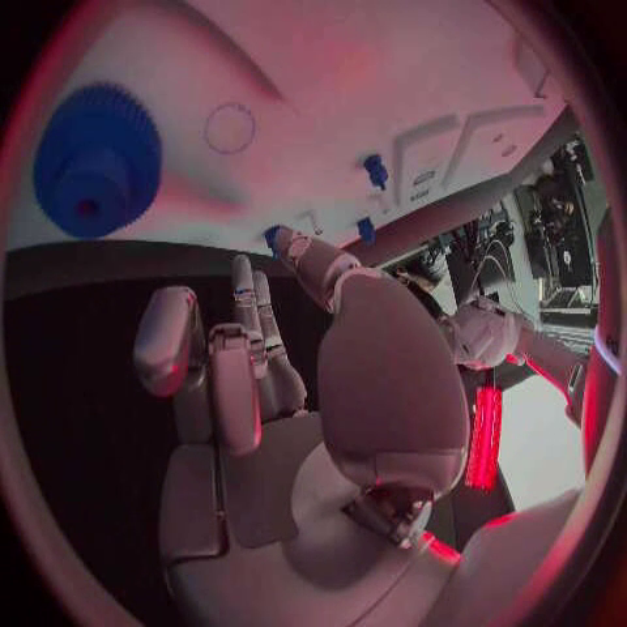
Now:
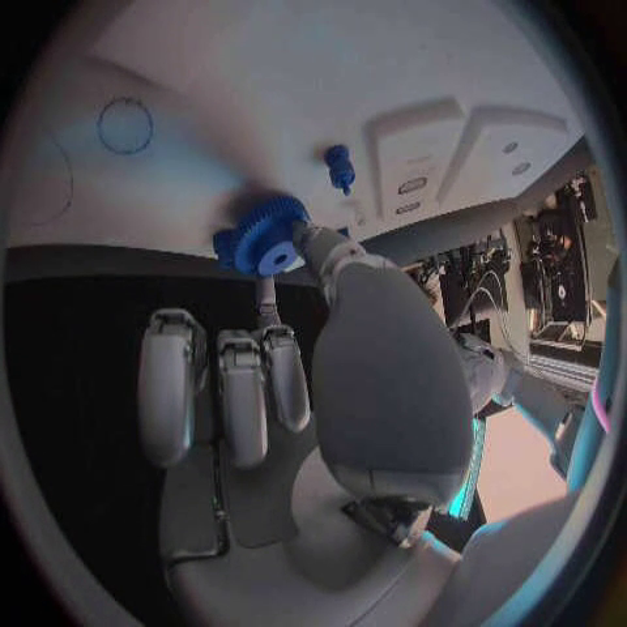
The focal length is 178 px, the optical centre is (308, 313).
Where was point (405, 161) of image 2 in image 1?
[419, 161]
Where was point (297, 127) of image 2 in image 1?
[351, 145]
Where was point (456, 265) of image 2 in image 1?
[461, 243]
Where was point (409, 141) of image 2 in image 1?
[423, 148]
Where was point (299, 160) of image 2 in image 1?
[347, 167]
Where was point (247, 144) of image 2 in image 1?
[316, 156]
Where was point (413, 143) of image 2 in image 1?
[425, 148]
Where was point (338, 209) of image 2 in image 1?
[367, 203]
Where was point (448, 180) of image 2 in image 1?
[451, 170]
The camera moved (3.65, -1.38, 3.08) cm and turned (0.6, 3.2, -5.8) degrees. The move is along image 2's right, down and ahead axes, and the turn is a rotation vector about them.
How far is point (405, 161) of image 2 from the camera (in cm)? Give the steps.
In image 1: (419, 161)
Lens distortion: too large to triangulate
Depth: about 9.4 cm
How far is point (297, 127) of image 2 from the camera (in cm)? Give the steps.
In image 1: (351, 145)
Lens distortion: too large to triangulate
Depth: about 6.6 cm
